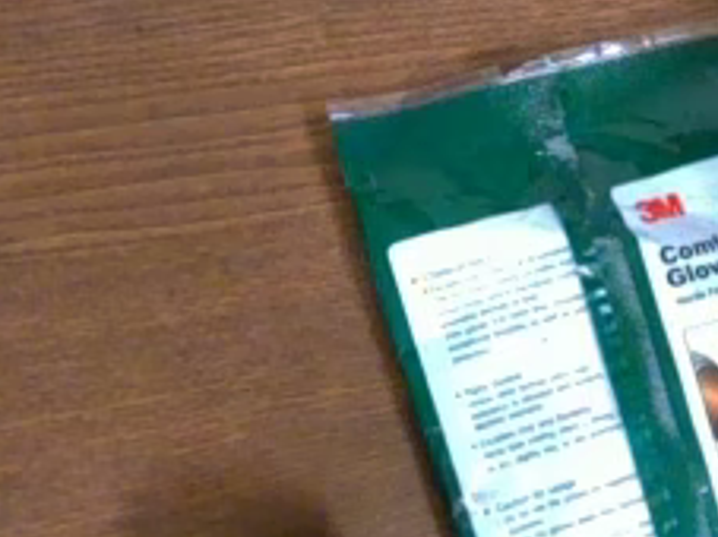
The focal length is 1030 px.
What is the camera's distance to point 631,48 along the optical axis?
0.321 m

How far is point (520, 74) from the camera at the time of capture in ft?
1.025

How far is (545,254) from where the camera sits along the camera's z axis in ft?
0.983

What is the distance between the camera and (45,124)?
1.004ft

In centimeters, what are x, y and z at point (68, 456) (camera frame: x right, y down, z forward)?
(-8.1, 5.2, 29.4)

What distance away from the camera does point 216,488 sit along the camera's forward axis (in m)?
0.297

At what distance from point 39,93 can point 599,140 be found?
6.60 inches

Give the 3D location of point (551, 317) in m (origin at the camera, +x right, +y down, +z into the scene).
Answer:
(0.057, 0.014, 0.299)

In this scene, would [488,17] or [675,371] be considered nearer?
[675,371]

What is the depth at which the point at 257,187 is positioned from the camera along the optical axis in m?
0.309

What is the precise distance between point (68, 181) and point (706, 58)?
0.202 m

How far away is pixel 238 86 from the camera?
31.3 centimetres

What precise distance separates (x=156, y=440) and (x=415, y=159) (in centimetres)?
11.0

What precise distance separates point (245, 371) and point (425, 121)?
0.091 metres

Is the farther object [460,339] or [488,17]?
[488,17]

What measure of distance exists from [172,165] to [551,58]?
120 millimetres

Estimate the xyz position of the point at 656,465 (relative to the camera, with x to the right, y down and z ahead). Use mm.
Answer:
(87, 58, 296)

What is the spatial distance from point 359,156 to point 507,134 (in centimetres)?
4.6

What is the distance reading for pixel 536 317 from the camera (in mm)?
299

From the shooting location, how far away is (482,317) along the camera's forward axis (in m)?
0.299

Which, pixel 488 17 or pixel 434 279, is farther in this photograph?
pixel 488 17
